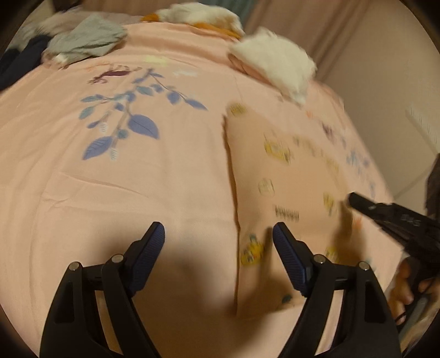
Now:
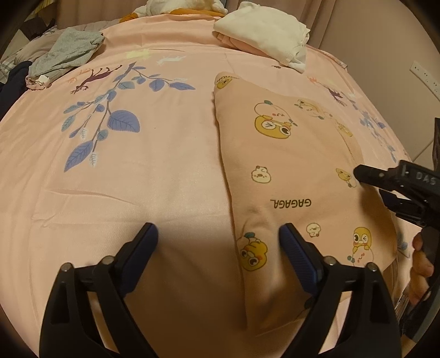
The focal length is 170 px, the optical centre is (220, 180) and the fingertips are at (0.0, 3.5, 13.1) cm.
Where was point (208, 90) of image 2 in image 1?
[219, 113]
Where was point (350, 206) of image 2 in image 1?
[329, 228]
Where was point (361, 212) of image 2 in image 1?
[337, 234]
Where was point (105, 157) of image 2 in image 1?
[125, 155]
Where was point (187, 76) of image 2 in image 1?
[201, 96]
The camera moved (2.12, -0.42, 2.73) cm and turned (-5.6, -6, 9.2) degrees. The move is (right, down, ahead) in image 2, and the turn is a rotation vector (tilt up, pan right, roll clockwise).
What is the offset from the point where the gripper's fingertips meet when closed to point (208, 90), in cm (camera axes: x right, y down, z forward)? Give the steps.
In image 1: (219, 113)
Lens distortion: noticeable, but triangulation still works here
Without the rotation = (219, 113) rotated by (5.6, 6, -9.2) degrees = (225, 93)
Parallax in x = 225 - 208 = 17 px
Pixels from centre = 225 - 220 = 5 px
Depth = (focal length * move right - pixels from centre * move ahead) / parallax = (170 * 2.12 - 5 * 2.73) / 17 = (360.4 - 13.65) / 17 = 346.75 / 17 = 20.4 cm
Right of the camera ≈ -1.5 cm
Down from the camera ≈ -12.1 cm
From the fingertips = (right, down, depth) - fingertips = (-1.5, -12.1, 20.4) - (0.0, 3.5, 13.1) = (-1.5, -15.6, 7.3) cm
Between the fingers? no
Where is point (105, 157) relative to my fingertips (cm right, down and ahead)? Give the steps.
In image 1: (125, 155)
Lens distortion: too large to triangulate
Depth ≈ 12.1 cm
Right of the camera ≈ -9.9 cm
Down from the camera ≈ -2.0 cm
From the fingertips = (right, down, depth) - fingertips = (-9.9, -2.0, 12.1) - (0.0, 3.5, 13.1) = (-9.9, -5.5, -1.0) cm
Between the fingers? no
